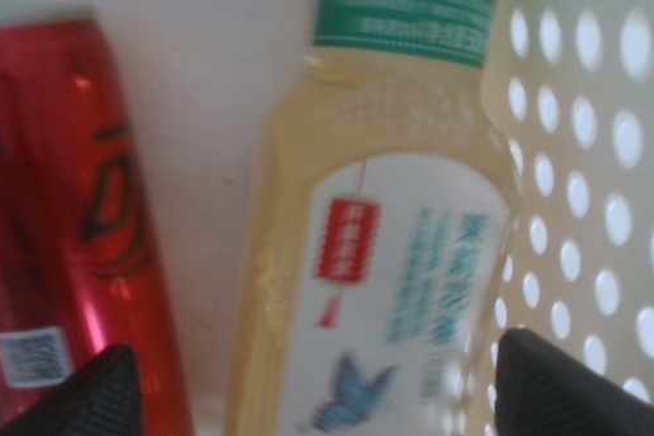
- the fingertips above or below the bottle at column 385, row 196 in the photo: Below.
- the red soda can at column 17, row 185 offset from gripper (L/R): 8 centimeters left.
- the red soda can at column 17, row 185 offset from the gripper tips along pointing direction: 6 centimeters.
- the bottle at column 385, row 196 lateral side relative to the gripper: Right.
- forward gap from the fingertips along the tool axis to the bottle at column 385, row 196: 4 centimeters.
